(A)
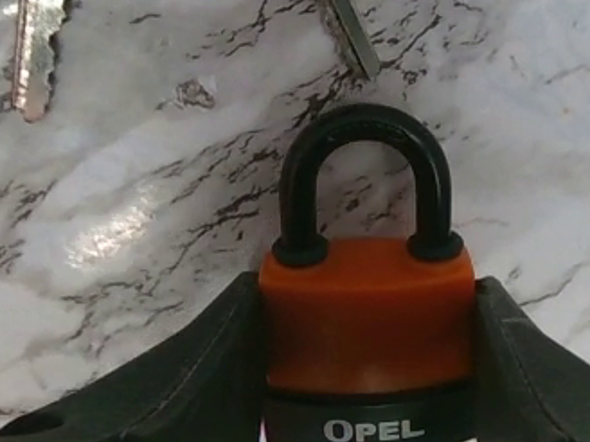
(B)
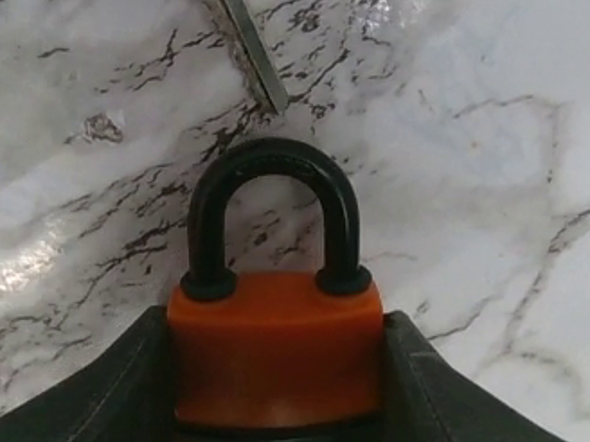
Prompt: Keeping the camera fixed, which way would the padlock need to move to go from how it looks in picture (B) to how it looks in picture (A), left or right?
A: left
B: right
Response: B

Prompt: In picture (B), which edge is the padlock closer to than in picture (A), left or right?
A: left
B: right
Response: A

